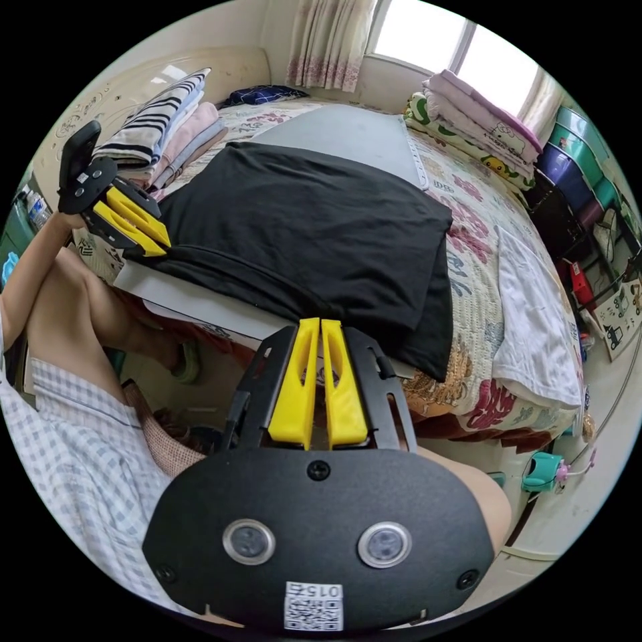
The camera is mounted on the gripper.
Question: What's the range from the camera to the spot at (314,192)? Roughly is fine.
Answer: around 0.22m

Question: Please identify which of the spot at (334,411) and the spot at (369,178) is nearest the camera.
Answer: the spot at (334,411)

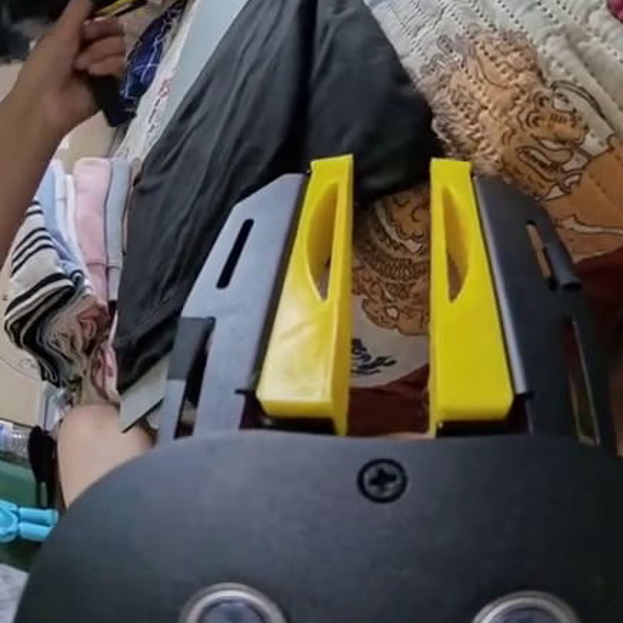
Question: What's the range from the camera to the spot at (403,212)? Roughly is fine.
Answer: around 0.17m

Question: Please identify which of the spot at (309,20) and the spot at (369,117) is nearest the camera.
Answer: the spot at (369,117)

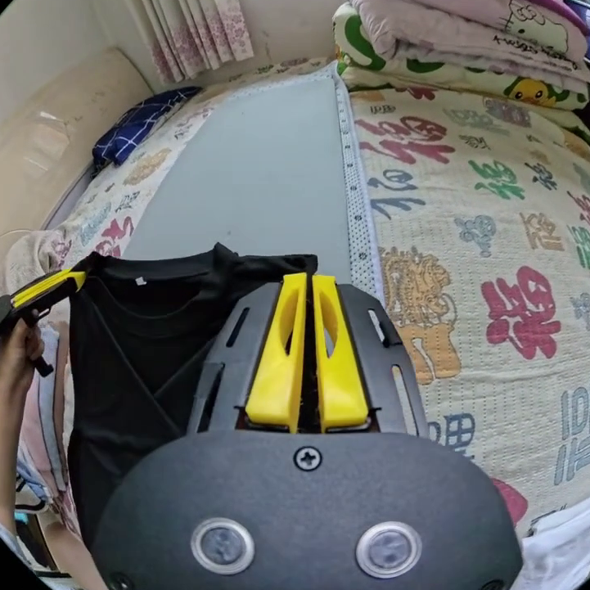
Question: What's the range from the camera to the spot at (504,245)? Roughly is fine.
Answer: around 0.22m

Question: Please identify which of the spot at (136,163) and the spot at (395,294) is nearest the camera.
Answer: the spot at (395,294)

